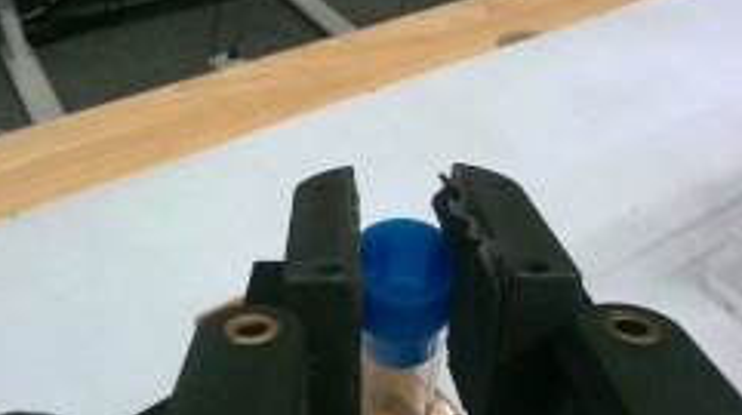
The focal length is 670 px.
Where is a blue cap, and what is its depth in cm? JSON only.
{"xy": [404, 247], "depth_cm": 8.9}
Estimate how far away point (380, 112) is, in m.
0.370
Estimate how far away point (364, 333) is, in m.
0.089
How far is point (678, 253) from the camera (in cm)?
29.3
